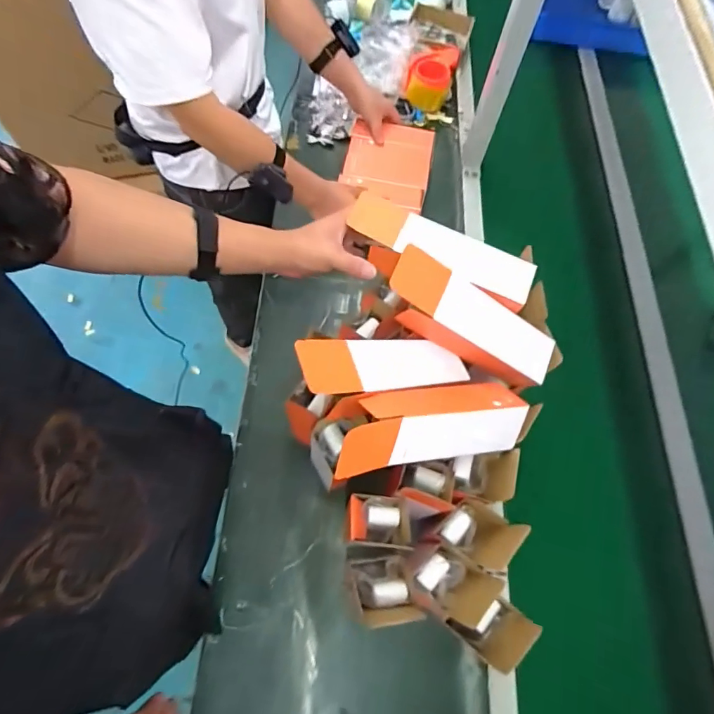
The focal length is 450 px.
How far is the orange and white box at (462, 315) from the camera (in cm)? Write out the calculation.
Endpoints: (395, 268), (547, 373)
Real span ≈ 23.2 cm
Span in pixels = √((547 − 395)² + (373 − 268)²) = 185 px
Distance from the camera = focal length × real span / span in pixels = 450 × 23.2 / 185 = 56.4 cm
